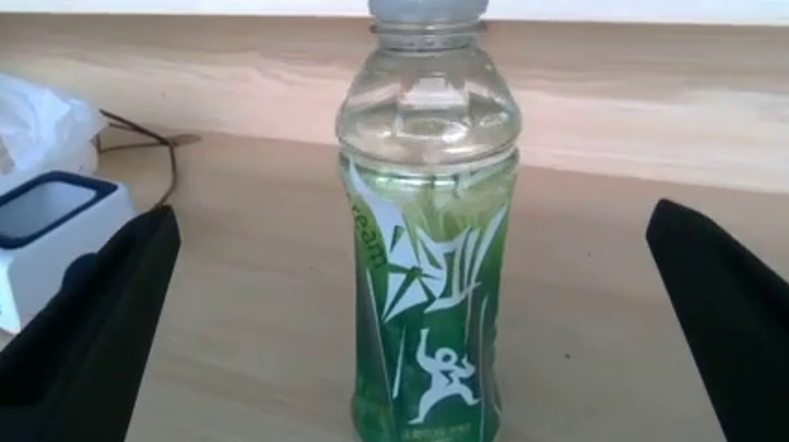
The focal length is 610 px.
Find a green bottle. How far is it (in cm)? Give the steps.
Location: (423, 341)
Opposite edges: (349, 200), (512, 200)
Span in the image = 512 - 349 = 163 px
Real span ≈ 5.9 cm
Depth = focal length * real span / span in the image = 610 * 5.9 / 163 = 22.1 cm
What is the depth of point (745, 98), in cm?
50.6
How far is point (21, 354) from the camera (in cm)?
7.9
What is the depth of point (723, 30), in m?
0.49
